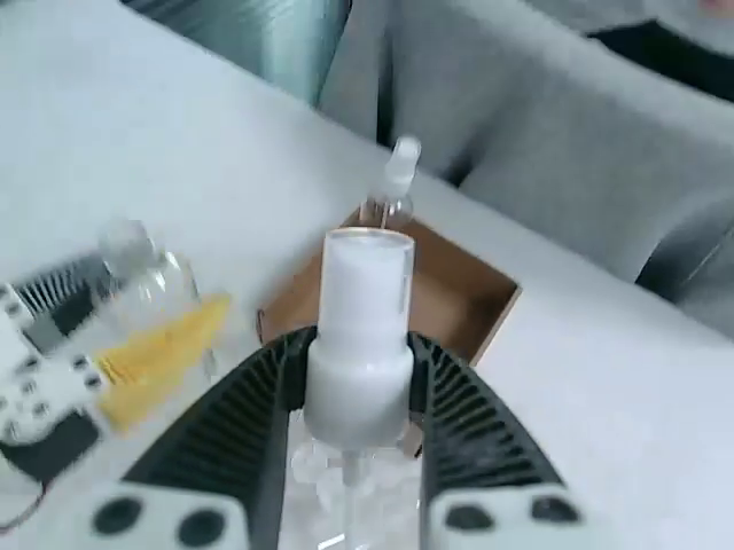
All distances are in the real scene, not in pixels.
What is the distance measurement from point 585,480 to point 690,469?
9.5cm

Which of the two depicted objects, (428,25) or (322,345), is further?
(428,25)

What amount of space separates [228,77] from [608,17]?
413 millimetres

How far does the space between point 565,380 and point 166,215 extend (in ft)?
1.271

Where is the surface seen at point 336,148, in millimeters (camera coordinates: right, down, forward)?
(-46, -140, 568)

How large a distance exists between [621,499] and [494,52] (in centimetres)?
36.2

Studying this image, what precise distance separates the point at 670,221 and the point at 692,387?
0.482ft

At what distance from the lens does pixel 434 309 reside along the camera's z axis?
0.459 meters

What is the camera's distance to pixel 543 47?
40.4 cm

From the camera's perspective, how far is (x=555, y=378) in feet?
1.430

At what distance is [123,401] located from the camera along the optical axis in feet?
0.673

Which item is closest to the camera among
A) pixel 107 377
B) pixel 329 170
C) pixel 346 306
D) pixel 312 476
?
pixel 346 306

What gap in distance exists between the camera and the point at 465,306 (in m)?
0.464

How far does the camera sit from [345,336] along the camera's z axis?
0.387ft

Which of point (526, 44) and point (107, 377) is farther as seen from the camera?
point (526, 44)

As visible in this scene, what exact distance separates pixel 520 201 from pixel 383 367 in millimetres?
431

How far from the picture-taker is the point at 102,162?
51.5 cm

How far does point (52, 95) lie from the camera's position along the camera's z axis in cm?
56.0

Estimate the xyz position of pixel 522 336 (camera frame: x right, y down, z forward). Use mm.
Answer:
(127, 54, 456)

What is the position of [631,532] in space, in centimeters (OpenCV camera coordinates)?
(18.0, 18.3, 36.9)

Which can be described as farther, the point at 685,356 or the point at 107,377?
the point at 685,356

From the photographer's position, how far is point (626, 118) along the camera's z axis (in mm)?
408

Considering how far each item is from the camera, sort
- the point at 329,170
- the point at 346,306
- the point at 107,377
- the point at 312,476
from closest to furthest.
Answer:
the point at 346,306
the point at 107,377
the point at 312,476
the point at 329,170
